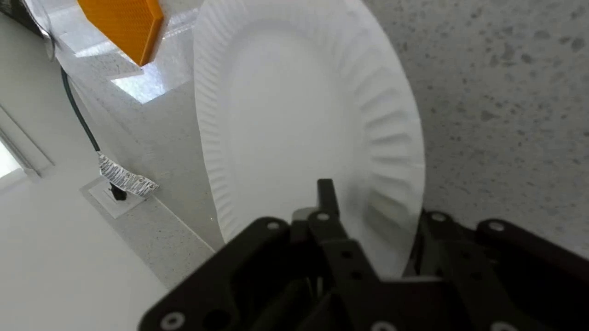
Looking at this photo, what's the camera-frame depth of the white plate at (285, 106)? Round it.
approx. 20 centimeters
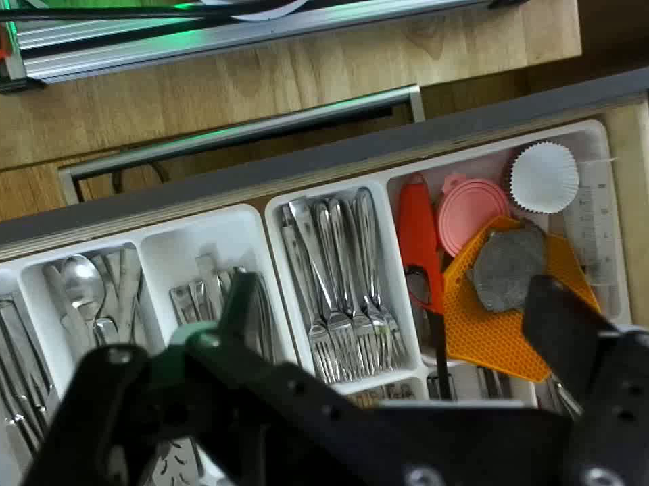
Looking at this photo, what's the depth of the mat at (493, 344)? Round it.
approx. 55 centimeters
